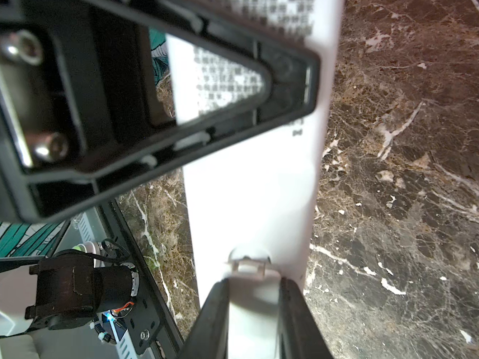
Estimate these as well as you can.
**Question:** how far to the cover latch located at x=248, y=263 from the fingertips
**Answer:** About 0.016 meters.

